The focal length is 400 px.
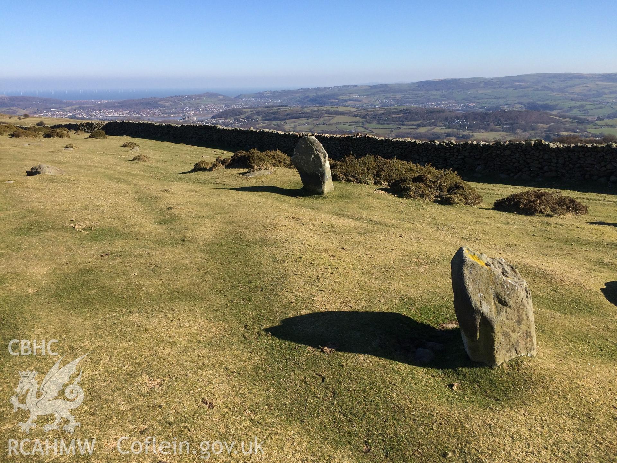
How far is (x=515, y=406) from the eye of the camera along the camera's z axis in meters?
6.38

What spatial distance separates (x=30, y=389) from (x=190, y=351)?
96.8 inches

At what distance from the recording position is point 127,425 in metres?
5.67

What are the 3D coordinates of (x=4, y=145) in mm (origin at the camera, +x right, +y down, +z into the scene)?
(-20858, -5930, 27484)

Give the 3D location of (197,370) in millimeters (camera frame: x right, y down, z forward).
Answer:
(-1920, 2416, 6938)

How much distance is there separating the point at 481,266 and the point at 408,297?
3156 mm

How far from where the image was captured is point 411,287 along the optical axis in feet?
34.2

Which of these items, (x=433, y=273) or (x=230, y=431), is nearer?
(x=230, y=431)

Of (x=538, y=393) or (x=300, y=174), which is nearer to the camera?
(x=538, y=393)

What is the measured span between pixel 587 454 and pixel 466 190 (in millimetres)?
15927

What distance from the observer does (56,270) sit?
10.1m

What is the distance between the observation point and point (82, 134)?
4141 centimetres

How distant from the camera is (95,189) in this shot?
16891 mm

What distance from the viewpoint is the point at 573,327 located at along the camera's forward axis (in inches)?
341

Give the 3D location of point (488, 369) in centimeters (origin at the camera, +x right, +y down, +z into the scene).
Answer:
(320, 245, 712)

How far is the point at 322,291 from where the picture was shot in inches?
390

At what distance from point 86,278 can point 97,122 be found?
51.7 meters

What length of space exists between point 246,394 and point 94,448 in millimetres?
2189

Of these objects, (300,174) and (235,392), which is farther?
(300,174)

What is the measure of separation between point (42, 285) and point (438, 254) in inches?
427

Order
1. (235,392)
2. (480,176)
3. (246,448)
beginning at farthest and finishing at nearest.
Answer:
(480,176)
(235,392)
(246,448)

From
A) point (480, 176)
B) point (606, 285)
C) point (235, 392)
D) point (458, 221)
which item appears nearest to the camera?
point (235, 392)

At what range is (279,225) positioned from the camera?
45.4 feet
